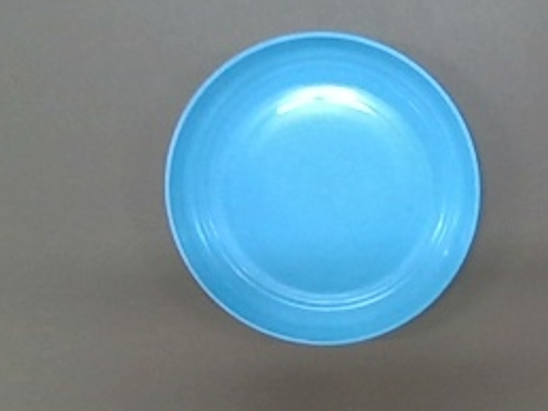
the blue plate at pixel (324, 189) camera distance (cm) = 53.5
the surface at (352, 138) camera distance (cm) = 52.9
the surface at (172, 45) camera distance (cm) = 54.0
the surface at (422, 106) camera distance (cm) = 51.5
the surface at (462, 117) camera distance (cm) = 52.4
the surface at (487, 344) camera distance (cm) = 54.0
